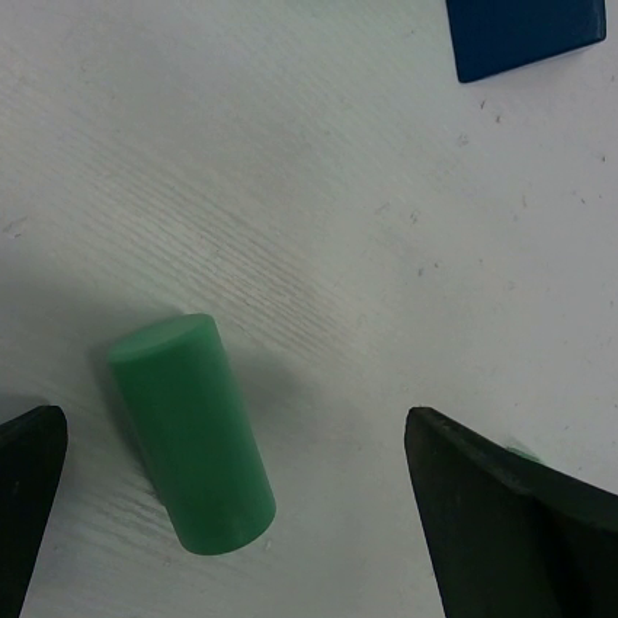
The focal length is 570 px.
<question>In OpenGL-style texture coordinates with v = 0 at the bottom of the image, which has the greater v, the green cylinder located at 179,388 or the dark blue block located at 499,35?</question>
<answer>the dark blue block</answer>
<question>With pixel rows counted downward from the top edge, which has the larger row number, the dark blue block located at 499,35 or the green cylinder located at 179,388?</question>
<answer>the green cylinder</answer>
